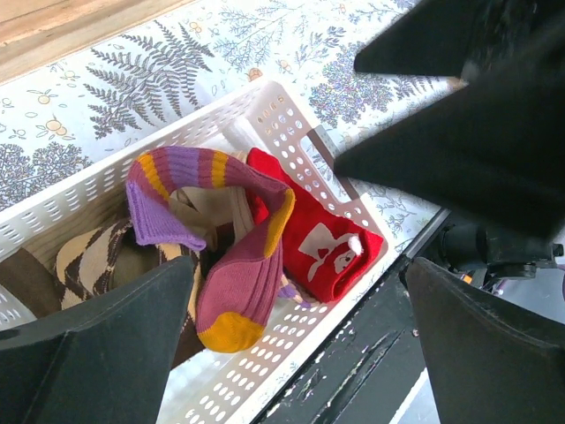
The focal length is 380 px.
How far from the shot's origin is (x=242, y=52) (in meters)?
0.442

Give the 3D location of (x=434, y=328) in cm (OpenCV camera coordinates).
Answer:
(4.8, 3.7, 11.6)

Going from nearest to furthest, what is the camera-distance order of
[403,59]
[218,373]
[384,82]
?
[403,59], [218,373], [384,82]

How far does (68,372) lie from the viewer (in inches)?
2.90

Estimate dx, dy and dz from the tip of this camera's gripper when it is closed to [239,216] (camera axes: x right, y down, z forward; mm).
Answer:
(-43, -16, 178)

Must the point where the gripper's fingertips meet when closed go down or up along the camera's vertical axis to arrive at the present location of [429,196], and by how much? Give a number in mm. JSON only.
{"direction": "up", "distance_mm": 26}

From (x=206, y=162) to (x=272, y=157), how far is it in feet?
0.367

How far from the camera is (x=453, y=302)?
0.332ft

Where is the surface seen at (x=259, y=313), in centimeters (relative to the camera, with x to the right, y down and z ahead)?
(-2.1, 9.3, 35.1)

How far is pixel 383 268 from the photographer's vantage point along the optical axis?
18.26 inches

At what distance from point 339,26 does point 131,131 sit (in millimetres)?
319

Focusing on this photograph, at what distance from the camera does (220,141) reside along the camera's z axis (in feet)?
1.323

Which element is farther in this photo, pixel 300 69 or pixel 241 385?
pixel 300 69

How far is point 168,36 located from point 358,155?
34.9cm

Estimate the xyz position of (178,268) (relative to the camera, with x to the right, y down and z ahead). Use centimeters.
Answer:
(-3.6, 2.0, 13.5)

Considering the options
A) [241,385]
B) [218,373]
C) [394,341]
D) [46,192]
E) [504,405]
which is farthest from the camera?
[394,341]

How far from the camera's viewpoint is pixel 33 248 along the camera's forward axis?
30.8 centimetres

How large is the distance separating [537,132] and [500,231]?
3.8cm

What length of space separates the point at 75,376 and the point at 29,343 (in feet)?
0.040

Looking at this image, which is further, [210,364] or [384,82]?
[384,82]

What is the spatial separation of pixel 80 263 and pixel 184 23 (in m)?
0.285

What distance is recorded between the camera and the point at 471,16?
0.168m

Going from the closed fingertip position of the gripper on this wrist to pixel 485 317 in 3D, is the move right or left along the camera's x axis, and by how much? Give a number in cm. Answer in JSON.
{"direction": "right", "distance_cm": 3.9}

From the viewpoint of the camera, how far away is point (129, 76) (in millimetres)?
382

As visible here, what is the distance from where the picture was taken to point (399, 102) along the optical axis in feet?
1.758

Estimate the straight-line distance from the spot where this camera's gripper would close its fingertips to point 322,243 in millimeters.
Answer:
232

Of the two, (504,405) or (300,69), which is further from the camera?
(300,69)
